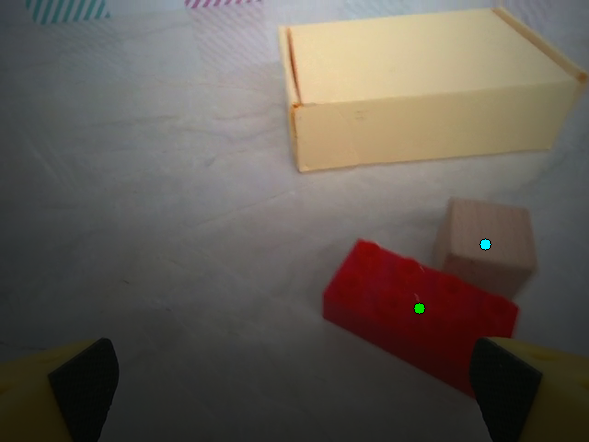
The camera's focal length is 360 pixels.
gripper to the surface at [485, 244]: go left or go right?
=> I'd say right.
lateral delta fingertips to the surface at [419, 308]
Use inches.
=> About 1.8 in right.
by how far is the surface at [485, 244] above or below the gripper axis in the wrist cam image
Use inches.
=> Target offset 0.3 in up.
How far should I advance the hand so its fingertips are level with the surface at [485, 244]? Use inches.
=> 1.8 in or so.
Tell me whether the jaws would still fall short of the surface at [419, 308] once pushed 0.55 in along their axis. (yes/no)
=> Yes
